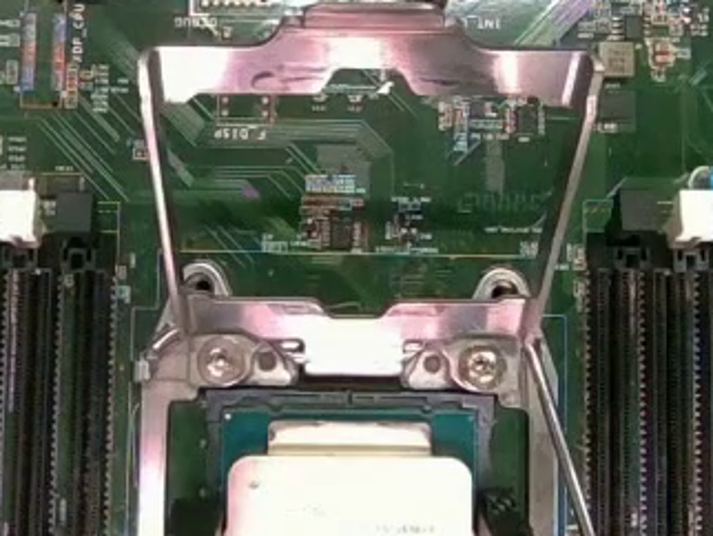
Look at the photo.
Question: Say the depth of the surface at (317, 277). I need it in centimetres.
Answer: 16.4

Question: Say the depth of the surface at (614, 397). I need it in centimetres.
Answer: 16.5

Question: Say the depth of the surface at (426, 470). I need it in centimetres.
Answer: 15.6

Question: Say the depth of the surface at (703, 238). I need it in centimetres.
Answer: 15.1

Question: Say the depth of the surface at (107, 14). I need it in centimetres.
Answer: 16.1

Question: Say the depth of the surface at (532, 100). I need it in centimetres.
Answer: 16.5

